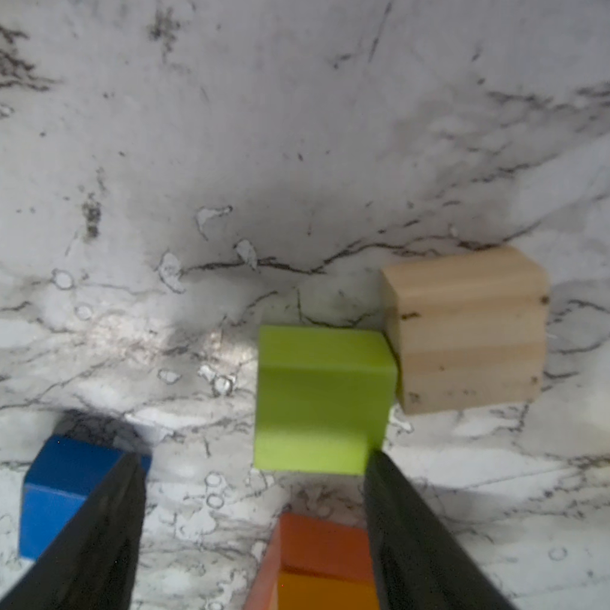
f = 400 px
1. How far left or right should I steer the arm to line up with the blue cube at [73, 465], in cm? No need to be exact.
5 cm to the left.
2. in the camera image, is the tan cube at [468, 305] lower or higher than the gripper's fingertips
Higher.
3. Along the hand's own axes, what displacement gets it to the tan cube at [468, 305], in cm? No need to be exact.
4 cm to the right, 4 cm up and 1 cm forward.
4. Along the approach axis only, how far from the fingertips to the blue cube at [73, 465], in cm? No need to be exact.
About 1 cm.
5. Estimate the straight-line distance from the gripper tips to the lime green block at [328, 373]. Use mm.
About 31 mm.
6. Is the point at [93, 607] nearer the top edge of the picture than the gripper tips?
No.
